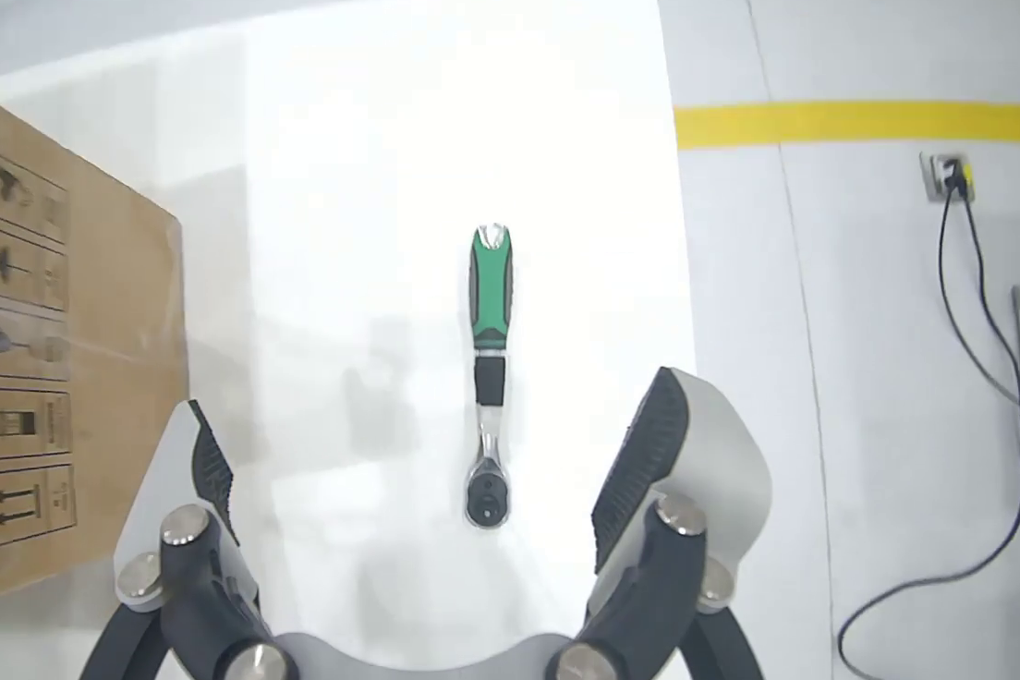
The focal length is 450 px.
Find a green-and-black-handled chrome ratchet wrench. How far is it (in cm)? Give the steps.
Pixel: (491, 259)
Endpoints: (487, 528), (491, 225)
Span in the image = √((491 − 487)² + (528 − 225)²) = 303 px
Physical span ≈ 19.8 cm
Depth = focal length × physical span / span in the image = 450 × 19.8 / 303 = 29.4 cm
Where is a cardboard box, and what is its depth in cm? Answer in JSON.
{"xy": [27, 377], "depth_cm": 20.6}
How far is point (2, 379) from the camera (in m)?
0.193
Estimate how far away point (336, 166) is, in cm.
33.5
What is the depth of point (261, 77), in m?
0.347
